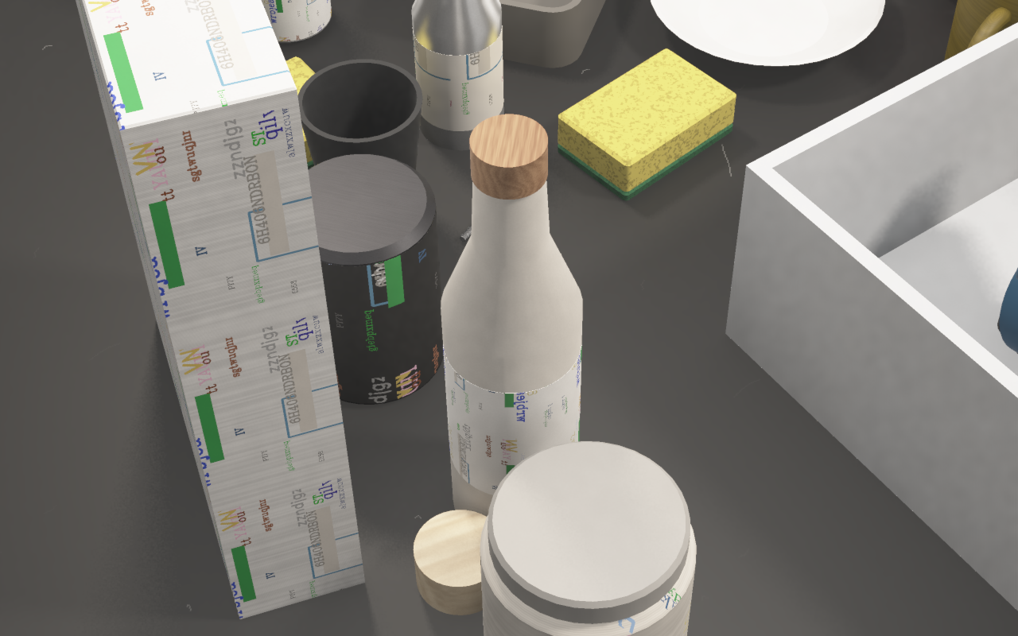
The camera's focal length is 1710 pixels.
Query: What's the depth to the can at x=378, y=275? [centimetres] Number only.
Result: 79.1
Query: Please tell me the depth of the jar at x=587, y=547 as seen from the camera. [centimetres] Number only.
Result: 68.0
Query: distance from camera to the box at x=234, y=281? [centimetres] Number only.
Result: 62.4
